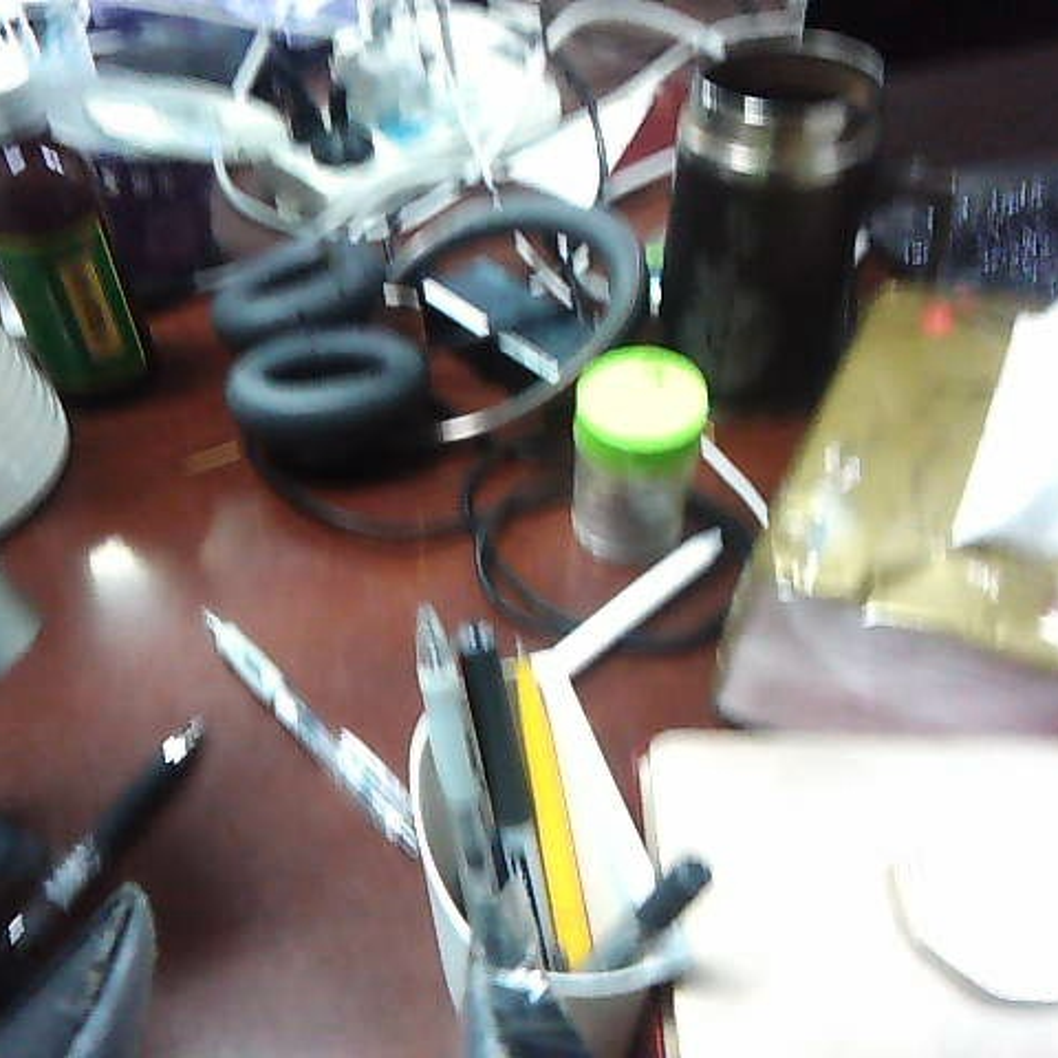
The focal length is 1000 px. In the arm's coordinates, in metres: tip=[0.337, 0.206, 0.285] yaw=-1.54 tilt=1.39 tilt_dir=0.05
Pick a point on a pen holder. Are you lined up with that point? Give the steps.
Pen holder: at (605, 1001)
Where the gripper would land if it went straight down: below the picture
Gap right in the picture ≈ 0.038 m
Gap up in the picture ≈ 0.053 m
Picture right, in the arm's axes = (cos(yaw), sin(yaw)) = (cos(-1.54), sin(-1.54)) = (0.031, -1.000)
Picture up, in the arm's axes = (-sin(yaw), cos(yaw)) = (1.000, 0.031)
Move = gap right · picture right + gap up · picture up = 0.038 · (0.031, -1.000) + 0.053 · (1.000, 0.031) = (0.054, -0.036) m
New position = tip + move = (0.337, 0.206) + (0.054, -0.036) = (0.391, 0.170) m
Length of the move = √(0.054² + (-0.036)²) = 0.065 m
Lined up (within 0.02 m)? 0.065 ≥ 0.02, so no
